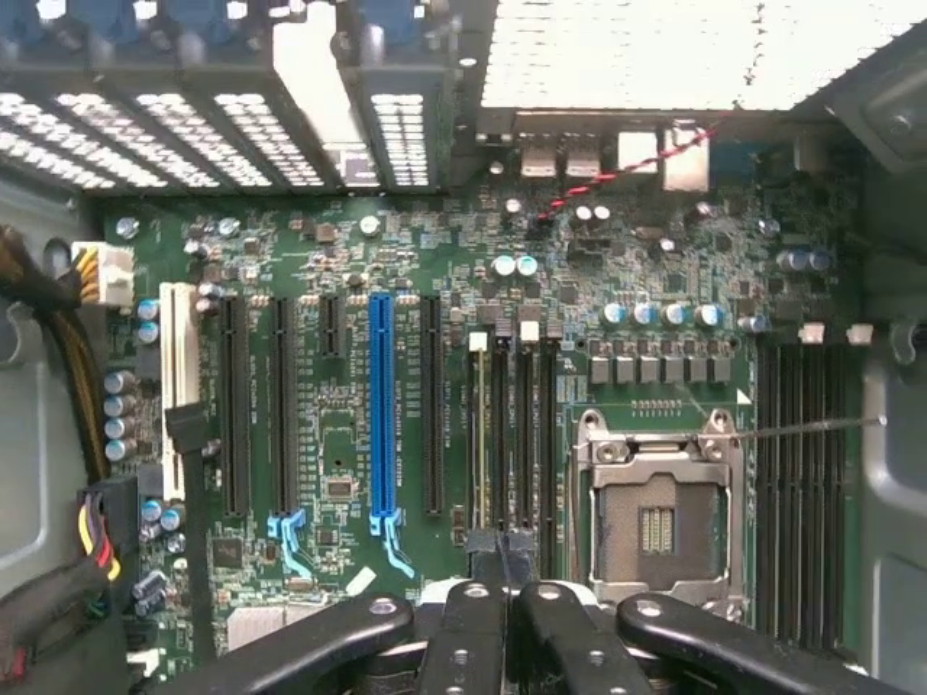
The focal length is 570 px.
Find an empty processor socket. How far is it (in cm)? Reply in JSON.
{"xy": [659, 514], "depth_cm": 24.3}
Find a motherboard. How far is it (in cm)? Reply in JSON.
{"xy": [333, 290], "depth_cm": 23.9}
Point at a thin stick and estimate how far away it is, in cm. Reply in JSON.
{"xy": [480, 435], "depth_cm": 24.0}
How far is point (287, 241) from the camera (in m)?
0.238
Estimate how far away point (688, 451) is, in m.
0.242
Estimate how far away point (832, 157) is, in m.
0.228
